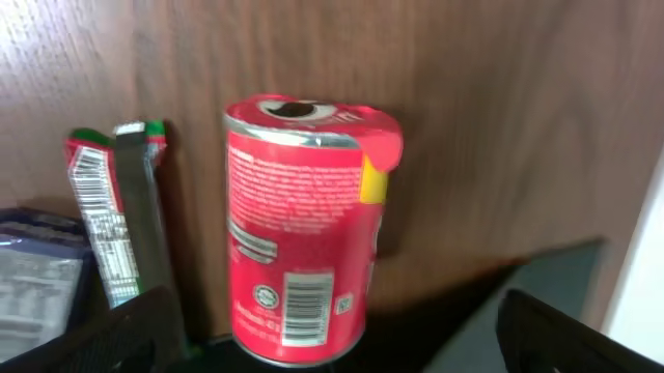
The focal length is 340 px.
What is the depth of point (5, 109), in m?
0.14
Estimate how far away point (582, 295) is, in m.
0.29
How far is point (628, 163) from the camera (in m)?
0.25
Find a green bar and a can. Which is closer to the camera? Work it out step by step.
Green bar: pixel (118, 211), depth ~ 14.7 cm
Can: pixel (301, 238), depth ~ 12.1 cm
Depths: 12.1 < 14.7
Closer: can
